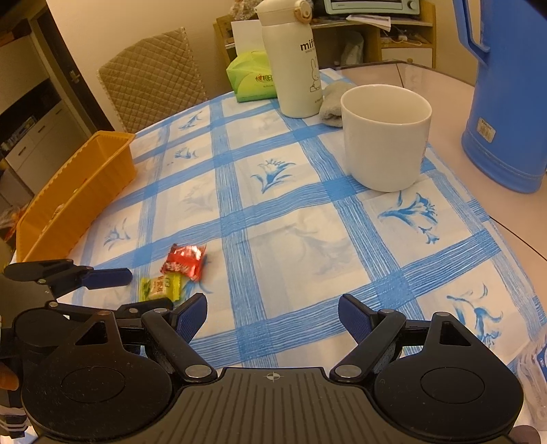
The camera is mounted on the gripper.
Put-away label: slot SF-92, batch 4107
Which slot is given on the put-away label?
SF-92
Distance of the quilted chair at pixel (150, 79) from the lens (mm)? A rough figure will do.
850
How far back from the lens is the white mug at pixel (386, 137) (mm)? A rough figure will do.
176
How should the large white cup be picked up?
Grip it firmly by its sides and keep it upright.
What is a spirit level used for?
It is used to check whether a surface is level or upright.
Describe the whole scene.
A table with a blue-and-white checked, patterned cloth holds a white cup, a tall white container, a green package and two small wrapped items, with an orange box at the left. Black gripper parts reach in along the bottom and left edges. Behind the table are a patterned chair and a wooden shelf unit.
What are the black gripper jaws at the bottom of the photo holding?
Nothing that can be seen.
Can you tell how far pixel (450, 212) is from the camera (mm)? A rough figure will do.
201
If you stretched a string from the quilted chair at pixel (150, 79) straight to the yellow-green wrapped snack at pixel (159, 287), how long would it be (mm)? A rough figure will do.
1046
